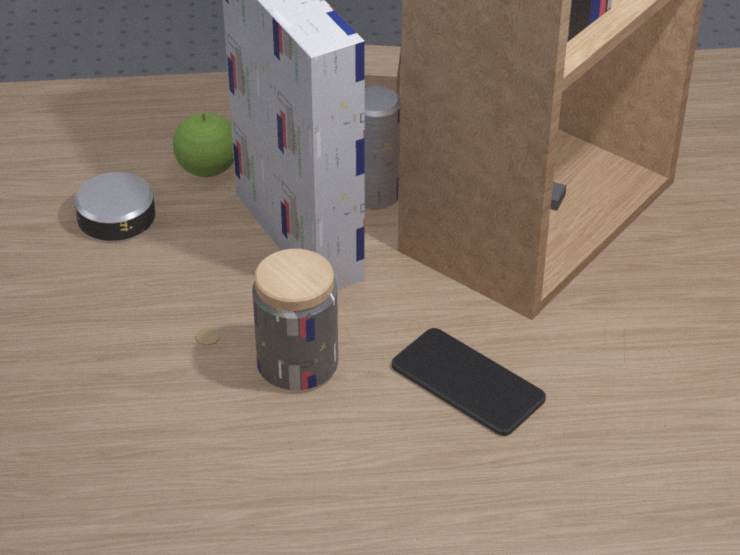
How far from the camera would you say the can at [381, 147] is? 174 cm
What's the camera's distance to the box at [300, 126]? 158 cm
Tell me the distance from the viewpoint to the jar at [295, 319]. 153 cm
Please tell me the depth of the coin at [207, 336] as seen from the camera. 165 cm
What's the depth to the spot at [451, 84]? 156 cm
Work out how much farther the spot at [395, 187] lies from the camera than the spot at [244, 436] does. 24 cm
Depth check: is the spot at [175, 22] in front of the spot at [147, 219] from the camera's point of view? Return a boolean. false
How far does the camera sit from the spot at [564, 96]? 185 cm
